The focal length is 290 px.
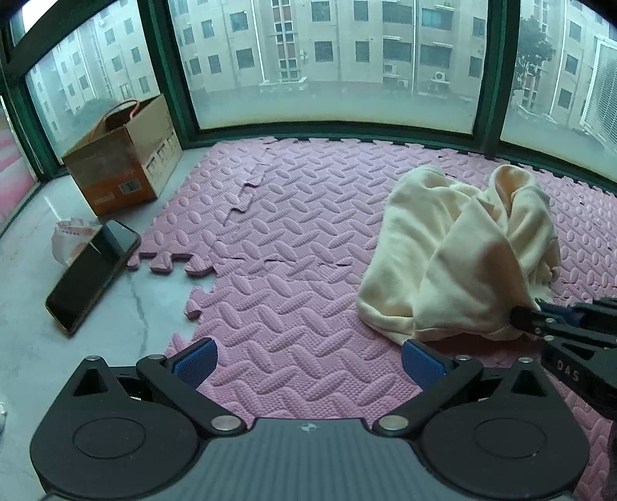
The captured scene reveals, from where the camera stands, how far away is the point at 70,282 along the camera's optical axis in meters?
0.284

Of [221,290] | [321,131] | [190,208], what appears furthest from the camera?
[321,131]

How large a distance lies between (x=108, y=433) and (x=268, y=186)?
1.216 feet

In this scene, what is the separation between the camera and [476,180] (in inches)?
14.46

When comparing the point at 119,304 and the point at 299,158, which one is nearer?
the point at 119,304

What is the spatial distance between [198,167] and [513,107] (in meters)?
0.597

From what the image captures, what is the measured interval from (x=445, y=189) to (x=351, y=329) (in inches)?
7.15

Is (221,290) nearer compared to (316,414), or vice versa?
(316,414)

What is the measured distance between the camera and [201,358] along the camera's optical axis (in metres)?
0.121

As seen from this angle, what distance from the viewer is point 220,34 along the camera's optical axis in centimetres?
37.2

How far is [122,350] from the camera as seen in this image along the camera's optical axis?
24.7cm

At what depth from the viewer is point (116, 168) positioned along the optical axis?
1.173ft

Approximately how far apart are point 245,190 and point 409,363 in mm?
333

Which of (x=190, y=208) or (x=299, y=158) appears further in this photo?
(x=299, y=158)

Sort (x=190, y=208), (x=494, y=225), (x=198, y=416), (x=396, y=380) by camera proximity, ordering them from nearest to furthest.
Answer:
(x=198, y=416), (x=494, y=225), (x=396, y=380), (x=190, y=208)

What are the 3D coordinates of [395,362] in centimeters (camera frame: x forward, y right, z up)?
(21.4, 6.8, -7.3)

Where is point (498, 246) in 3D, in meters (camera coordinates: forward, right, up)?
(0.172, 0.134, 0.018)

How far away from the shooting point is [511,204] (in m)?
0.258

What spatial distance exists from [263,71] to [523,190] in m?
0.468

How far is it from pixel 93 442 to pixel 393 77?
561 millimetres

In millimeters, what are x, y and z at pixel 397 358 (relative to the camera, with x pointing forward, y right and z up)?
(216, 70, -70)

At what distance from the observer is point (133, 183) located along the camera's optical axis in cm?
38.6

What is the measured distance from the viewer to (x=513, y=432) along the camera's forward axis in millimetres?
47
